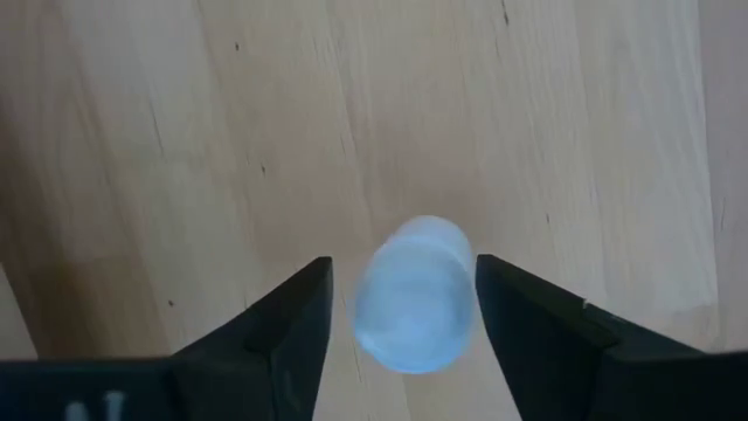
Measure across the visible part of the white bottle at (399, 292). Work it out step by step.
True span ≈ 2.9 cm
Endpoints: (358, 288), (473, 300)
Apparent span = √((473 - 358)² + (300 - 288)²) = 116 px
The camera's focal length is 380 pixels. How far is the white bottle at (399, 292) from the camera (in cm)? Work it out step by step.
Depth = focal length × true span / apparent span = 380 × 2.9 / 116 = 9.5 cm
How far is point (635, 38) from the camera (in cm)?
14.4
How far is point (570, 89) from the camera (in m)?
0.147
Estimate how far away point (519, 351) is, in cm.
8.2
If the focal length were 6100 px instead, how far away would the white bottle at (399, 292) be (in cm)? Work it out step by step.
Depth = focal length × true span / apparent span = 6100 × 2.9 / 116 = 152.5 cm
